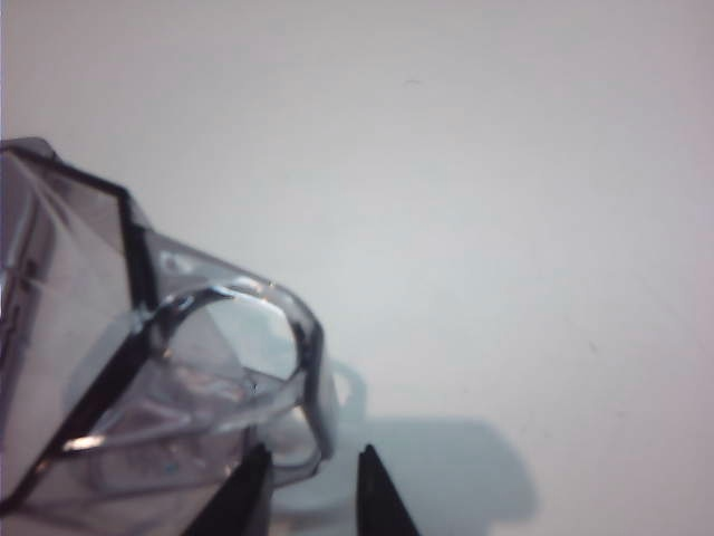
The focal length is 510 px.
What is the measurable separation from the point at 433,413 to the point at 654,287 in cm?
9.5

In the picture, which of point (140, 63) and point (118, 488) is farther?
point (140, 63)

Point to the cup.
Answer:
(146, 370)

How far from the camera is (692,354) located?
0.176 metres

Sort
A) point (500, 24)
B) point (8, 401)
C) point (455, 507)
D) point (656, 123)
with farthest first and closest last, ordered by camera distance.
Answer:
point (500, 24) > point (656, 123) > point (8, 401) > point (455, 507)

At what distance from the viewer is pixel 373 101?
25.1 centimetres

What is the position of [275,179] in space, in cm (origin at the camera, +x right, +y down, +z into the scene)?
(-4.0, -4.0, 23.2)

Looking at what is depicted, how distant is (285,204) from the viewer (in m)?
0.224

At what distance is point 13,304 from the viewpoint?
0.196 metres

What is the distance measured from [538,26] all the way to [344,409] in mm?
221

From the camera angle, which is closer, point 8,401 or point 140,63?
point 8,401

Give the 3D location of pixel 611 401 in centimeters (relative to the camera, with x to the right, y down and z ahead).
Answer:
(8.3, 4.5, 17.1)

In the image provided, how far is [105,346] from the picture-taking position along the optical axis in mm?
197

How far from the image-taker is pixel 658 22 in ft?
0.858

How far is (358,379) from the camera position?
182 millimetres

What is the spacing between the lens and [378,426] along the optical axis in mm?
174

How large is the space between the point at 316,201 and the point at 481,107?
9.2cm

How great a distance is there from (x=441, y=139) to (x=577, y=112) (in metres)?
0.064
